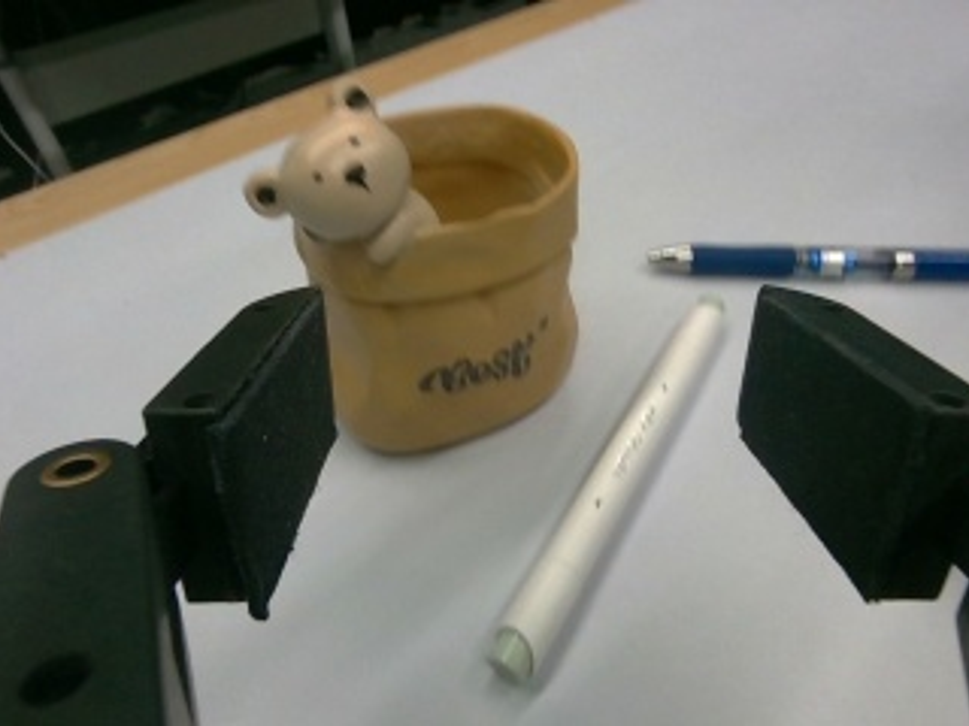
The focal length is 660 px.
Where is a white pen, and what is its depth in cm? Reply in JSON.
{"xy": [537, 615], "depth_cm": 15.7}
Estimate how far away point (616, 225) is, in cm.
28.6
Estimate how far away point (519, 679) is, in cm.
14.9
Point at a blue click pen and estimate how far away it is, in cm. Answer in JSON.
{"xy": [776, 261], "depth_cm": 24.8}
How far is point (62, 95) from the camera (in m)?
1.369
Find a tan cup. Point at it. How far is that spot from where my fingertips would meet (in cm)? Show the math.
Where the fingertips would meet: at (548, 375), depth ≈ 11.2 cm
Tan cup: at (452, 322), depth ≈ 16.6 cm
Ahead = object depth − fingertip depth = 16.6 − 11.2 = 5.4 cm
Right of the fingertips ≈ -1.9 cm
Down from the fingertips ≈ -1.3 cm
Straight-line distance = √(ahead² + right² + down²) = √(5.4² + (-1.9)² + (-1.3)²) = 5.9 cm
